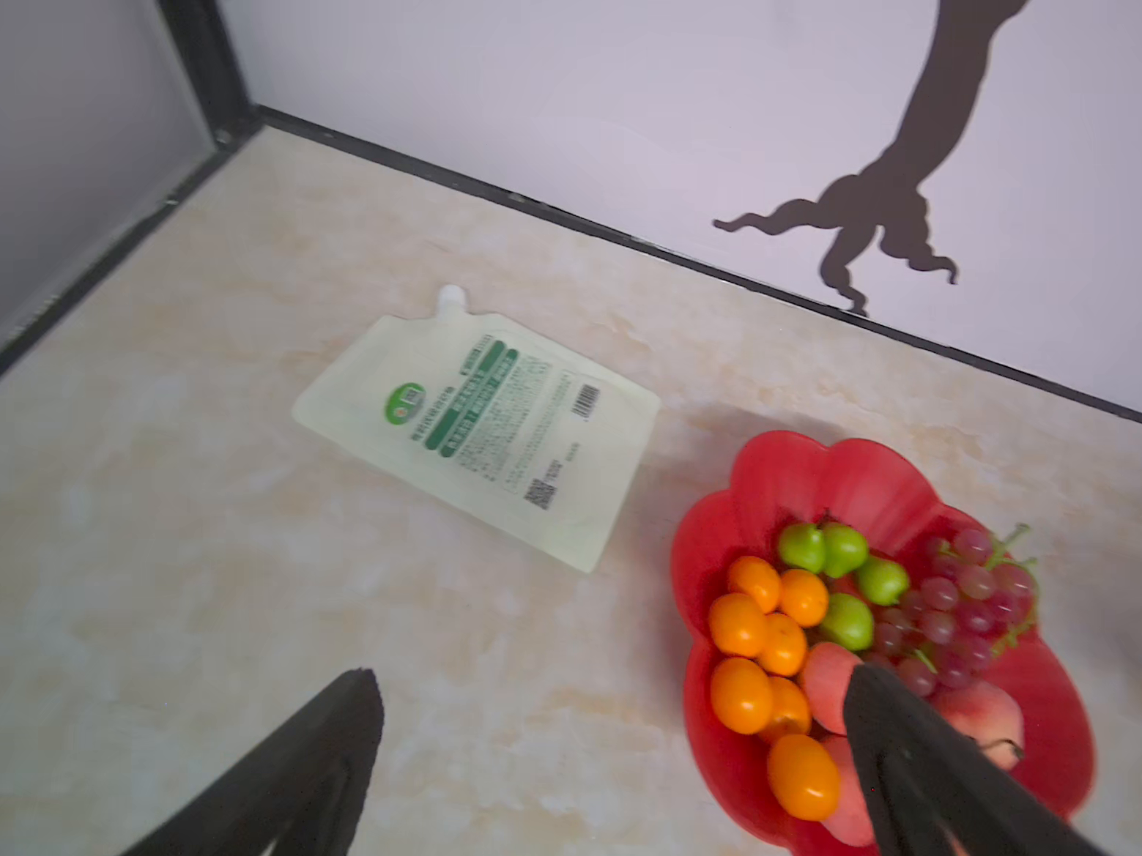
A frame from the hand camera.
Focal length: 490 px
Let's figure out how wide the orange seen at 803,776 is. Report lengths in centimetres. Digits only.
=> 3.4
Who is nearer to the camera, the orange seen at 803,776 or the red fruit bowl?
=> orange
Please determine how far apart the green label seen at 403,404 and the red fruit bowl seen at 793,477 are. Report lengths in centimetres. Digits only.
=> 26.8
